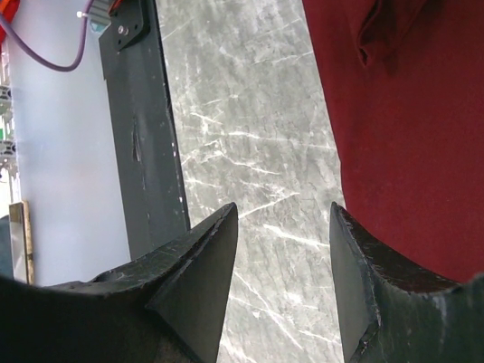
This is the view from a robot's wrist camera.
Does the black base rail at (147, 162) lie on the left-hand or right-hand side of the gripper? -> Left.
